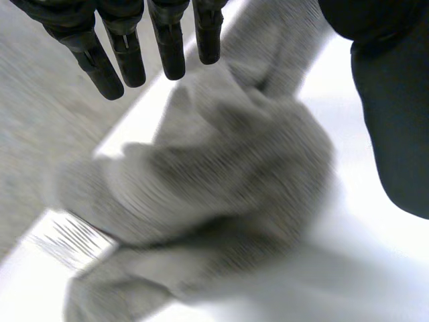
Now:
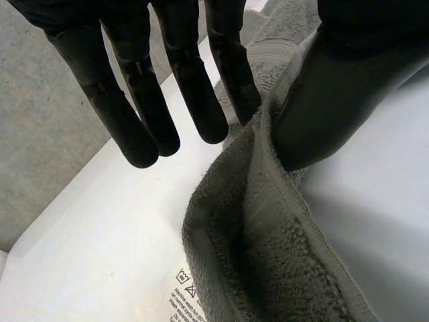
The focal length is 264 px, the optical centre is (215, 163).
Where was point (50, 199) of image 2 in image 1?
out of view
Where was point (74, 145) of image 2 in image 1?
[1, 227]
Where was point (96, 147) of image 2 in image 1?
[28, 224]
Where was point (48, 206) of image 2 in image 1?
out of view
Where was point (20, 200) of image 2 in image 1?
out of view
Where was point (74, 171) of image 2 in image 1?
[3, 254]
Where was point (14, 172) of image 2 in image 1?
out of view
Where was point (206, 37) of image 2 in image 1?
[132, 106]
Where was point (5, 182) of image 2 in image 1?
out of view
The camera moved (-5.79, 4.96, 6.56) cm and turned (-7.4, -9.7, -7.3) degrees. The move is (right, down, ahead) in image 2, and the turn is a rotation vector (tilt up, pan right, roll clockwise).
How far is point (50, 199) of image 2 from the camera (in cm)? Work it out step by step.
Match in image 1: out of view, so can't triangulate
Depth by eye ≈ 60.9 cm
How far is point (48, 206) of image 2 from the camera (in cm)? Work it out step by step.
Match in image 1: out of view, so can't triangulate
Depth by eye ≈ 59.9 cm
